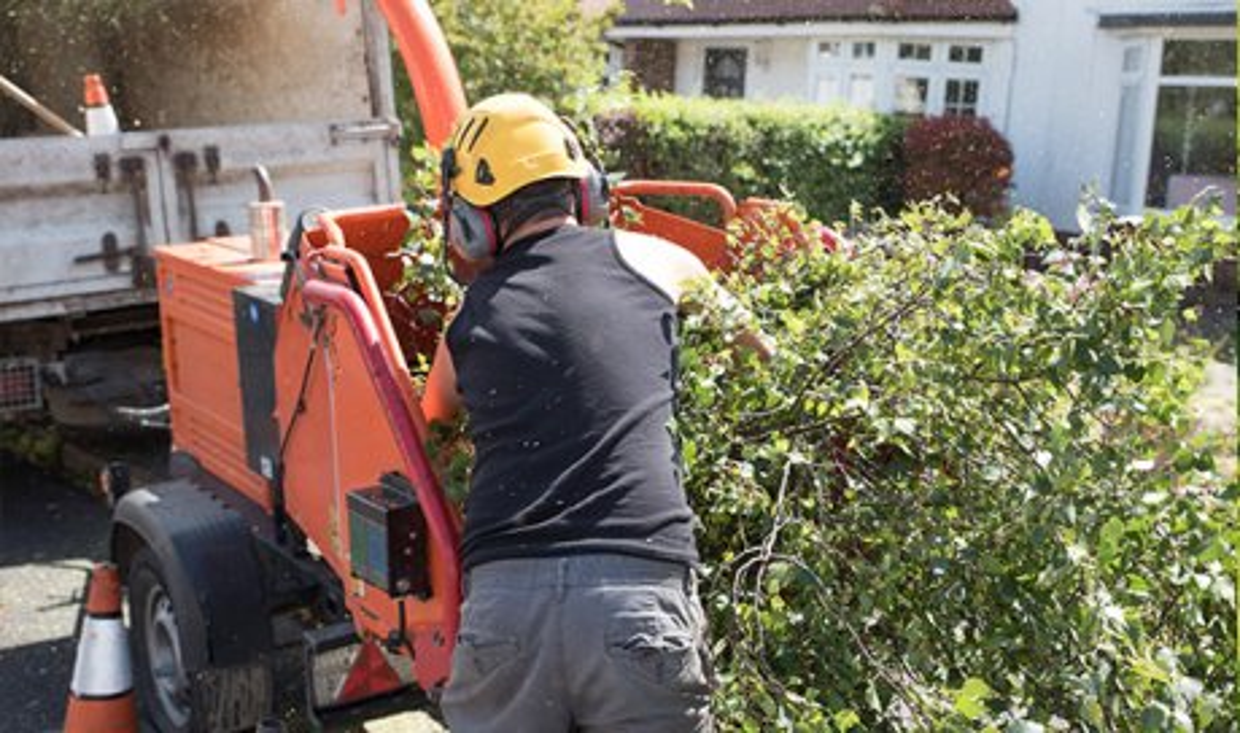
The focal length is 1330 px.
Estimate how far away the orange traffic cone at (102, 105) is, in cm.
591.4
